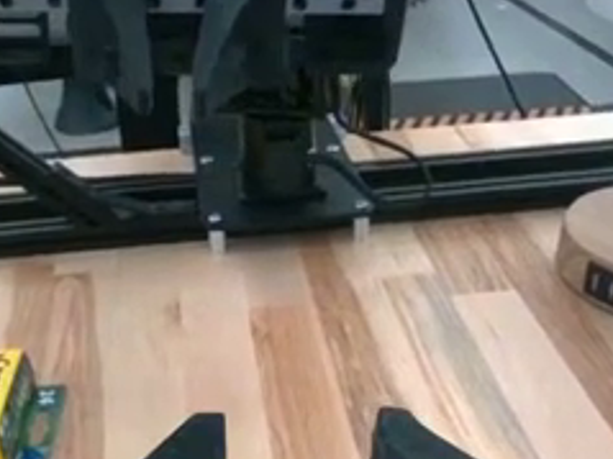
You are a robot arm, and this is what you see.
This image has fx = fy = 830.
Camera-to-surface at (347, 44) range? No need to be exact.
381 mm, roughly.

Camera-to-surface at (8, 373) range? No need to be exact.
432 mm, roughly.

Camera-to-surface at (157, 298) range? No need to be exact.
559 mm, roughly.

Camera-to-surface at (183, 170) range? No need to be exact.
735 mm, roughly.

